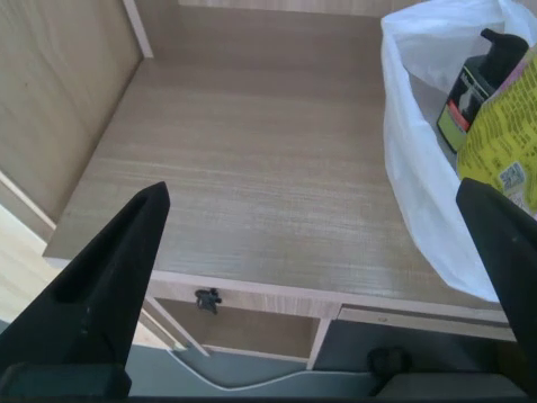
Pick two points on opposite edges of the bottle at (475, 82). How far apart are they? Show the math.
Physical span ≈ 13.0 cm
Opposite edges: (441, 133), (509, 34)
Span in the image = √((509 − 441)² + (133 − 34)²) = 120 px
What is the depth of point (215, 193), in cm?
41.7
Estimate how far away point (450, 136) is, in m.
0.44
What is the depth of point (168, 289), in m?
0.44
